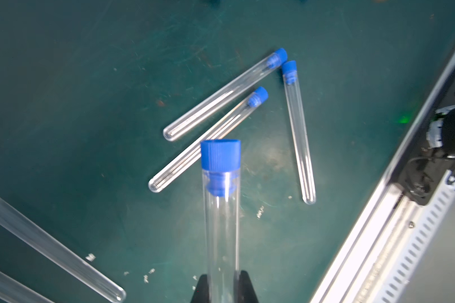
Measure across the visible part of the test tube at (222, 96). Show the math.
True size ≈ 16.4 cm
Edges: (164, 137), (286, 52)
Size in the image = √((286 − 164)² + (137 − 52)²) = 149 px
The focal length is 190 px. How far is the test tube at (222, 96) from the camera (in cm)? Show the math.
Depth = focal length × true size / size in the image = 190 × 16.4 / 149 = 20.9 cm
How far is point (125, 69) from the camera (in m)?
0.191
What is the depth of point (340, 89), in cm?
24.3
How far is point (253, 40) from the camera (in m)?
0.215
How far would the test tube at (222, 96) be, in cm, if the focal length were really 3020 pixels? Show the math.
Depth = focal length × true size / size in the image = 3020 × 16.4 / 149 = 332.4 cm
